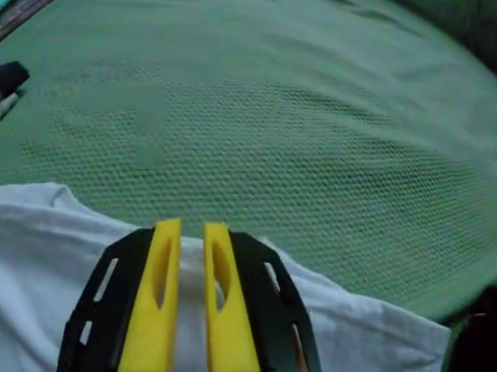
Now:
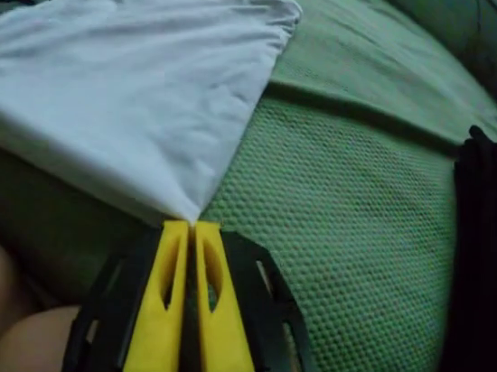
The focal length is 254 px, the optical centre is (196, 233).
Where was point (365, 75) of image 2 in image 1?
[338, 228]
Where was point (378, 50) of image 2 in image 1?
[368, 131]
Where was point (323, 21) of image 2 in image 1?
[277, 110]
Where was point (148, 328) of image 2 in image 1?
moved
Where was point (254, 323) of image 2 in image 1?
on the gripper
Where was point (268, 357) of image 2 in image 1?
on the gripper
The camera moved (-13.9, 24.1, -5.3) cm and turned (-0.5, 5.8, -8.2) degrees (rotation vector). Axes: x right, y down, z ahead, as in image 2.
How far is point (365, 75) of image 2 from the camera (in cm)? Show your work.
Same point in image 1: (338, 228)
Lens distortion: too large to triangulate
Depth by eye ≈ 28.1 cm
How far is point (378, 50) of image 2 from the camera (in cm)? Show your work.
Same point in image 1: (368, 131)
Lens distortion: too large to triangulate
Depth by eye ≈ 32.2 cm
